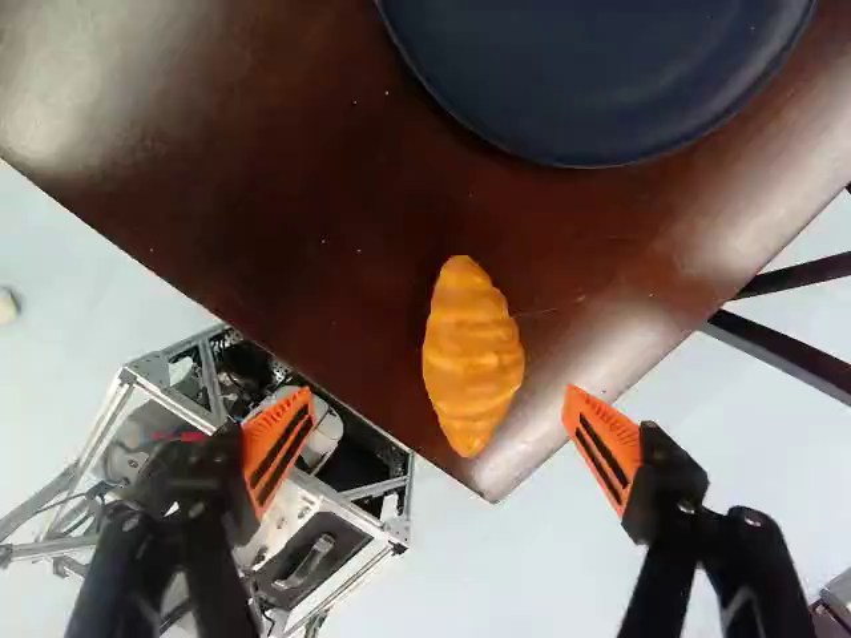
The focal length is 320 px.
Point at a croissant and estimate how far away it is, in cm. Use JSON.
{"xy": [471, 346], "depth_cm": 19.3}
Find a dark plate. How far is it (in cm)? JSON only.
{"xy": [568, 83], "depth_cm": 18.1}
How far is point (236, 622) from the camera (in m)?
0.08
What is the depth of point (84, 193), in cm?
20.1
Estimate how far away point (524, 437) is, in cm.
26.1
